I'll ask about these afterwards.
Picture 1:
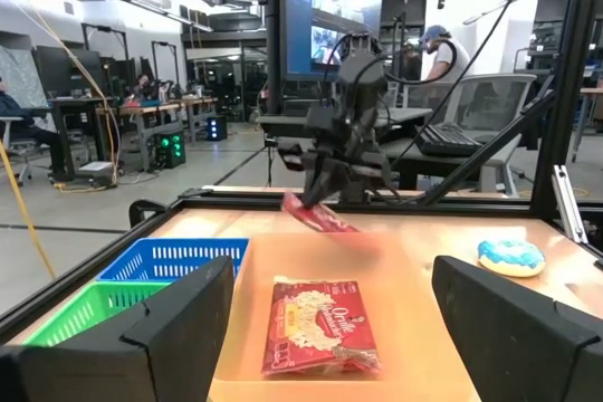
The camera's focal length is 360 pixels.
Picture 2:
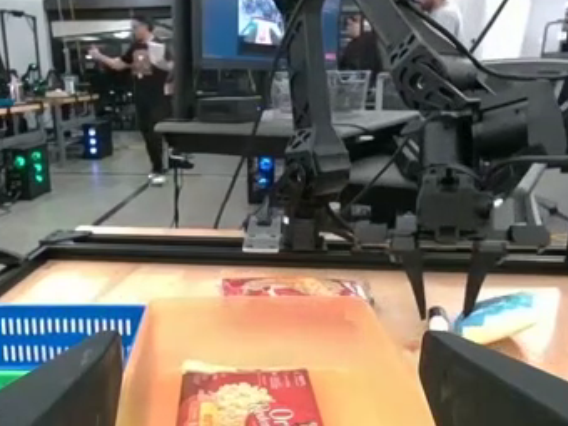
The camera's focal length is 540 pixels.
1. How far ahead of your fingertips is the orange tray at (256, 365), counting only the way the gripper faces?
approx. 12.6 inches
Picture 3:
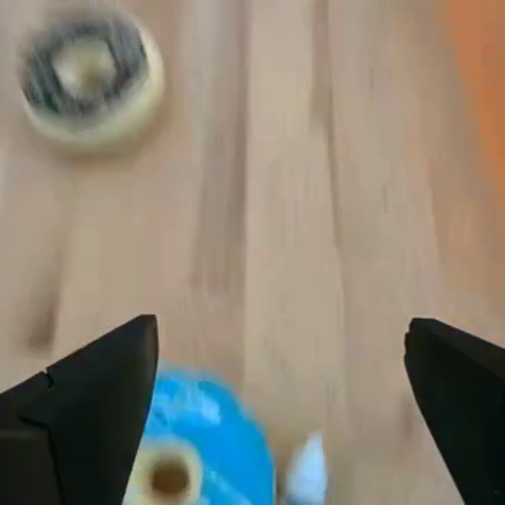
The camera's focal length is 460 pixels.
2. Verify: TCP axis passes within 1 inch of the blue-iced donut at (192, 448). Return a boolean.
false
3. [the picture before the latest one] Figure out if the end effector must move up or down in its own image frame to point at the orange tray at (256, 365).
down
